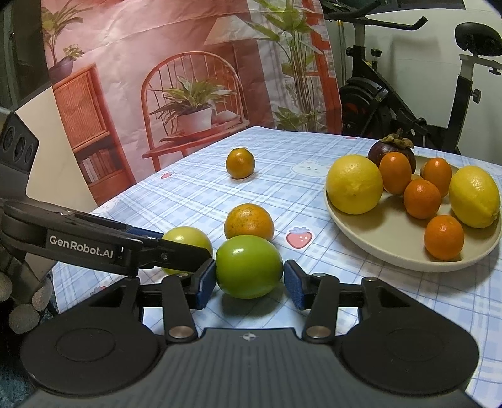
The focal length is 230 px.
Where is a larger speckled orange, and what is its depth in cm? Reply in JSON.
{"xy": [248, 218], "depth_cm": 19.0}
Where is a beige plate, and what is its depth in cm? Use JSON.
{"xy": [386, 231], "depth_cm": 18.4}
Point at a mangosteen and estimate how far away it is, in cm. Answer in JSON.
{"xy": [392, 142], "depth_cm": 21.2}
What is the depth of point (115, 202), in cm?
38.1
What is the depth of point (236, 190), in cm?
31.8
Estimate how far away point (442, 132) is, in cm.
66.4
